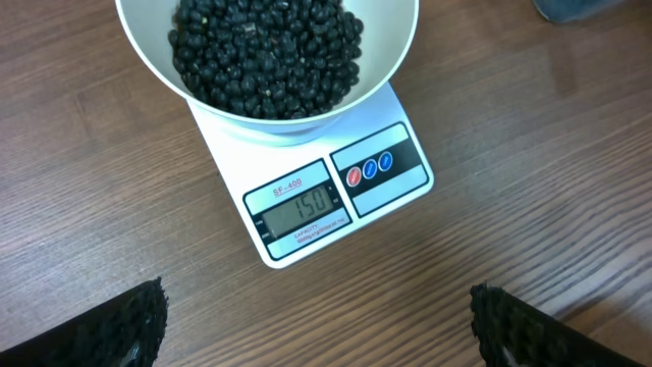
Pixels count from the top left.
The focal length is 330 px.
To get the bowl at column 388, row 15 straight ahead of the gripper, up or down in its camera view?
up

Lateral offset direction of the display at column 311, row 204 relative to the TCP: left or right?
left

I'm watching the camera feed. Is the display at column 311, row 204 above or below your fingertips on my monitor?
above

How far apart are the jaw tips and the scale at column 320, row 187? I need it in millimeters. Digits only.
164

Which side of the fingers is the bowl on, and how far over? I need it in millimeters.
42 to the right

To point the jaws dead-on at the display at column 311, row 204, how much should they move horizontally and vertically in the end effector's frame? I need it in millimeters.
12 to the left, 54 down

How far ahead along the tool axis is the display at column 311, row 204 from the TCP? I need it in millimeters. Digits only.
151

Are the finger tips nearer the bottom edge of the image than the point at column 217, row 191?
yes

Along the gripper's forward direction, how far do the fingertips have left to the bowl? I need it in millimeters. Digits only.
182

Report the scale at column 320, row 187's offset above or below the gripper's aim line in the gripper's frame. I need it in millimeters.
43 down

